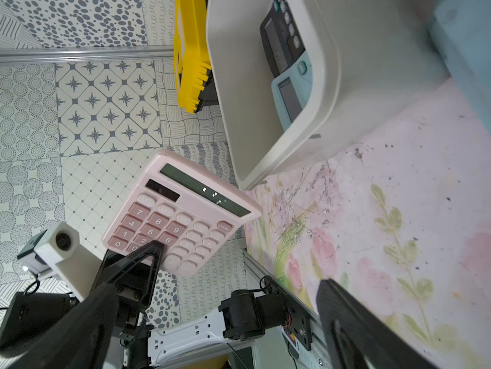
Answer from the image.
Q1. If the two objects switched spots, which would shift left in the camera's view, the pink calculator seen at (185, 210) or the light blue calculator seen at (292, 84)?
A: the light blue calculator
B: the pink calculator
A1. A: the light blue calculator

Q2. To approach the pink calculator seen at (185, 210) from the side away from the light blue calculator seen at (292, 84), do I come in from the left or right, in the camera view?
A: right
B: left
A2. B: left

